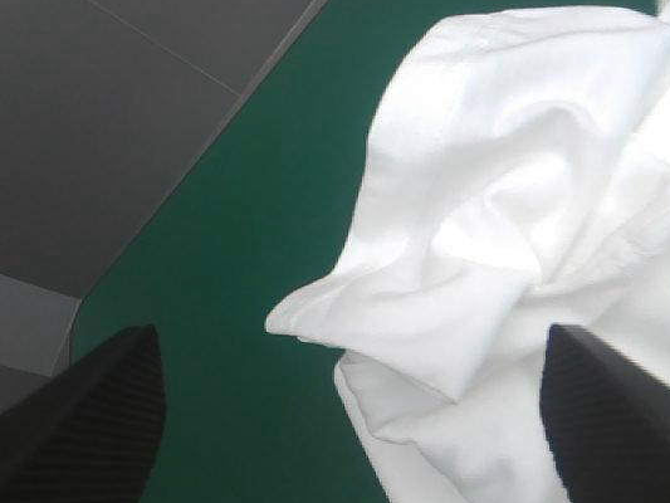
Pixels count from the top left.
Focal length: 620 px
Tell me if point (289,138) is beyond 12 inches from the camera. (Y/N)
Y
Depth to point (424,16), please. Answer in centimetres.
In camera coordinates, point (424,16) has a depth of 38.4 centimetres.
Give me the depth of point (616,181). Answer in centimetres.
Point (616,181) lies at roughly 21.1 centimetres from the camera.
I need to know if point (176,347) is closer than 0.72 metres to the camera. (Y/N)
Y
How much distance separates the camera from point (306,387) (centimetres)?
In camera coordinates, point (306,387) has a depth of 33.4 centimetres.
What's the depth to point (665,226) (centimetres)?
The distance between the lens and point (665,226) is 19.4 centimetres.
